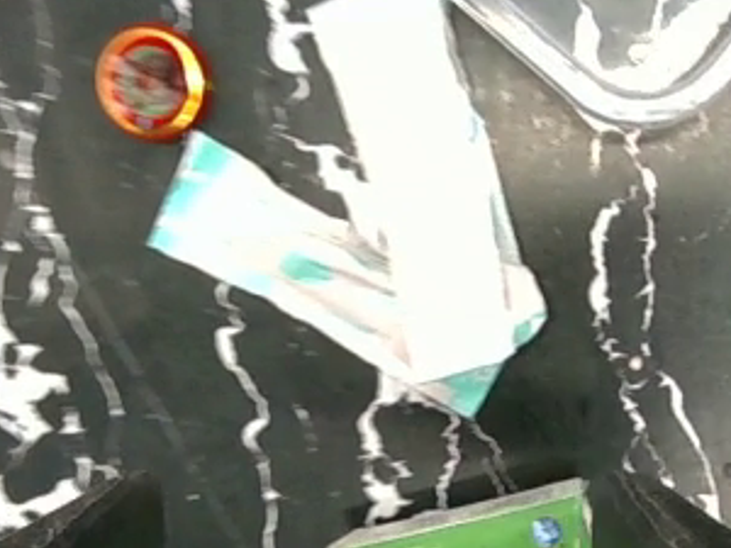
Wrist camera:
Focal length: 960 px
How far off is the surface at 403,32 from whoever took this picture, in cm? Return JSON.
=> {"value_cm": 21.3}
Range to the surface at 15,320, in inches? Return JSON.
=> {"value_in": 9.8}
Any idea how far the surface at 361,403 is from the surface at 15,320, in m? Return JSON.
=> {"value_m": 0.091}
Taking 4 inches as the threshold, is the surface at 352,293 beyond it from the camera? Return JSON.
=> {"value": true}
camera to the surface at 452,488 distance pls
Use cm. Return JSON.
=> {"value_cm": 22.7}
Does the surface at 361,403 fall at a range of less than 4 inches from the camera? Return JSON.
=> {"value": false}
